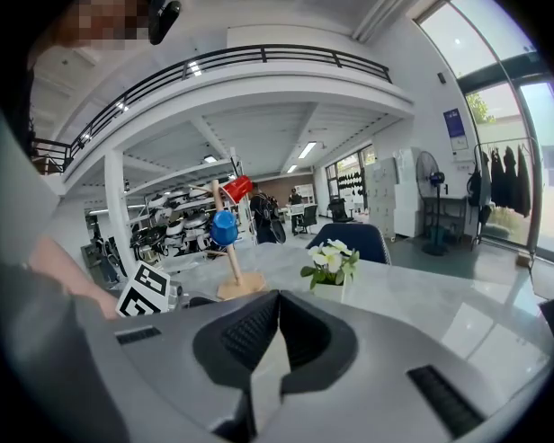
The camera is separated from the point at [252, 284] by 1.3 feet.
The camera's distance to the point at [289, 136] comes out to 10.3 feet.
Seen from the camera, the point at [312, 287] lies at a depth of 0.8 feet.
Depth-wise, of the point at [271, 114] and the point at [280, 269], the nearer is the point at [280, 269].
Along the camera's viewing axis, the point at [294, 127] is 9.0 feet out.
